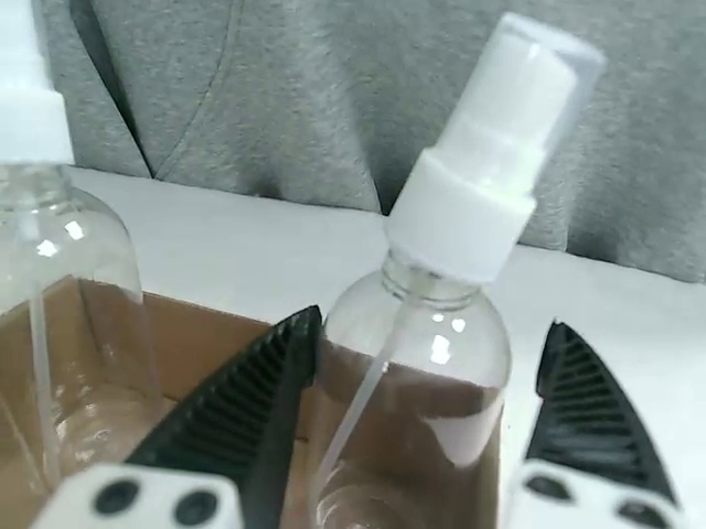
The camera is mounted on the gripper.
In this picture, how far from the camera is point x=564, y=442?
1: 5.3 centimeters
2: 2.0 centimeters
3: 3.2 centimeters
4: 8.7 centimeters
4

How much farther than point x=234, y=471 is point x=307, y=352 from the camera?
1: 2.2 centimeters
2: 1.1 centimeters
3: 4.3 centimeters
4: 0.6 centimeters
3

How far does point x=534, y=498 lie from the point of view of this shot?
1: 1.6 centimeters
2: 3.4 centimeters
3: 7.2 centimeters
3

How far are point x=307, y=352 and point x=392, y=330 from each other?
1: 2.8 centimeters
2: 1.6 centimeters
1

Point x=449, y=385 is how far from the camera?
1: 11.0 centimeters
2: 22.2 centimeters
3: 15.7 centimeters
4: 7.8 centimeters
1

